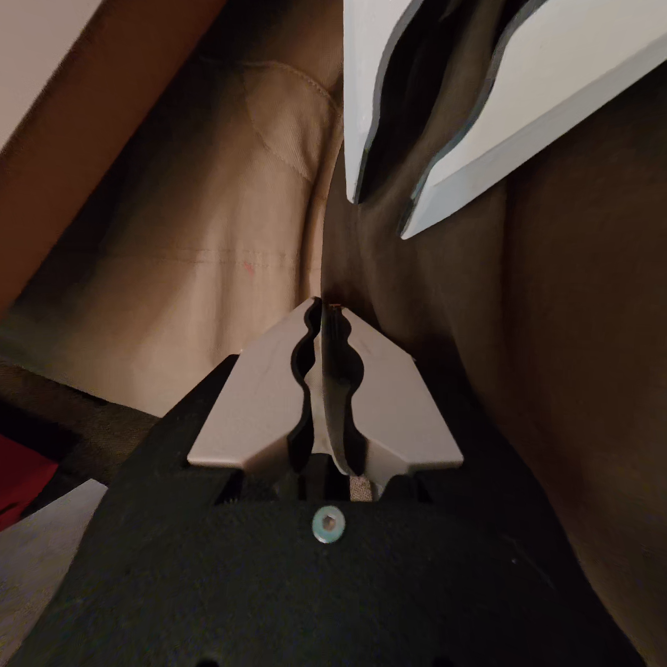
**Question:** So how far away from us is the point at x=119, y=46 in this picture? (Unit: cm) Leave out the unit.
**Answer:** 7.3

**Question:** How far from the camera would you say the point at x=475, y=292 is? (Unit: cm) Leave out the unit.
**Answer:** 8.7

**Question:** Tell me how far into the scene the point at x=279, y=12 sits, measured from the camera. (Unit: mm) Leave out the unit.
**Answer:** 120

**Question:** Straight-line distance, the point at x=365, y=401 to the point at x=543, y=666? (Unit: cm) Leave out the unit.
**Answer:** 5.3

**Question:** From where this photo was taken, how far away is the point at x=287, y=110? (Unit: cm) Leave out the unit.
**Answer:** 12.8

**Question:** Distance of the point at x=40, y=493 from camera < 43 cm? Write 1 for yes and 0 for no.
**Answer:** 0

